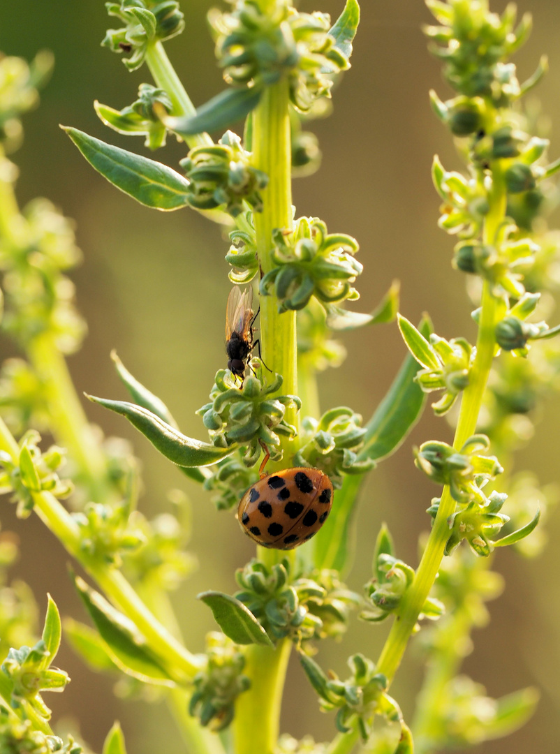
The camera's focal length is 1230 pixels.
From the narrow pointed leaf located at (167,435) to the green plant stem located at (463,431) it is 17 mm.
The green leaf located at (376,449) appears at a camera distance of 84 mm.
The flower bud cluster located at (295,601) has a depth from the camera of 75 mm.
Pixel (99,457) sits 111 mm from the camera.
